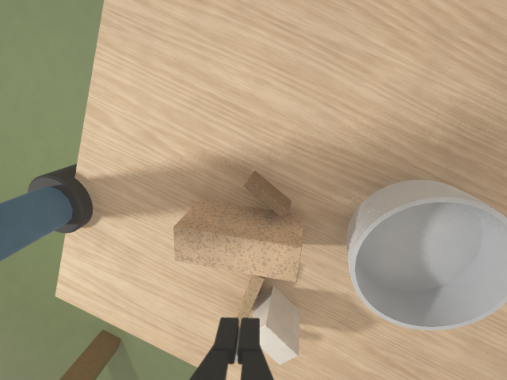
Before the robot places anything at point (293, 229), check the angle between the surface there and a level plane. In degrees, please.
about 90°

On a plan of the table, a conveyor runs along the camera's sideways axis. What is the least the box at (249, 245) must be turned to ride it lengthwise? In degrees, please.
about 4°

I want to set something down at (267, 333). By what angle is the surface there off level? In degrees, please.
about 1°

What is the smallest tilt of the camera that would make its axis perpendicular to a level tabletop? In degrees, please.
about 23°

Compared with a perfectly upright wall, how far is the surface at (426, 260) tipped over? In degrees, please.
about 90°

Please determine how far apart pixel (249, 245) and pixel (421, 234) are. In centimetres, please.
about 19.9 cm

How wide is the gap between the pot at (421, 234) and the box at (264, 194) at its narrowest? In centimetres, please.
about 7.1 cm

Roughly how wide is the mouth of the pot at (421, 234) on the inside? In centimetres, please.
about 14.4 cm

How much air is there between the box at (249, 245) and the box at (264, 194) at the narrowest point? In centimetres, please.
about 0.7 cm

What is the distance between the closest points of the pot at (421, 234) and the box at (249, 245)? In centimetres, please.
about 5.1 cm

